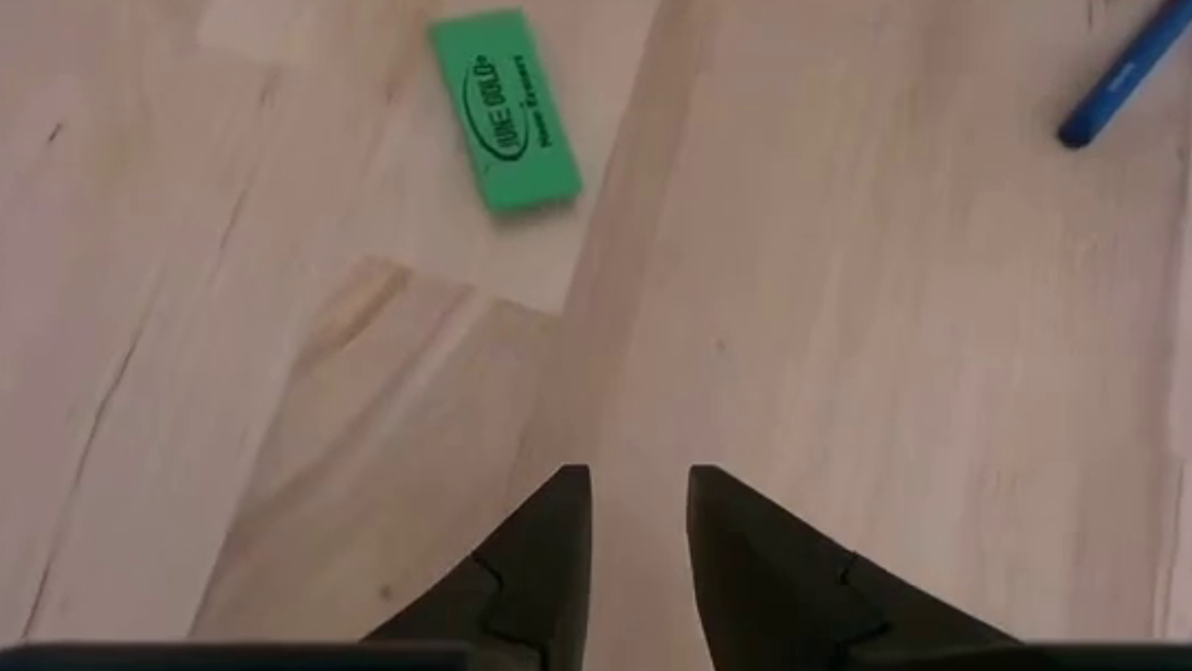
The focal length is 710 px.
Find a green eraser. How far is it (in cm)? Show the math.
Position in the image: (504, 111)
Opposite edges: (463, 125), (553, 97)
Apparent span = sqrt((553 - 463)^2 + (125 - 97)^2) = 94 px
True span: about 2.0 cm
Depth = focal length * true span / apparent span = 710 * 2.0 / 94 = 15.1 cm
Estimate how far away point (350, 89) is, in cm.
15.2
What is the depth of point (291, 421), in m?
0.135
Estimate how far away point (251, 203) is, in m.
0.143
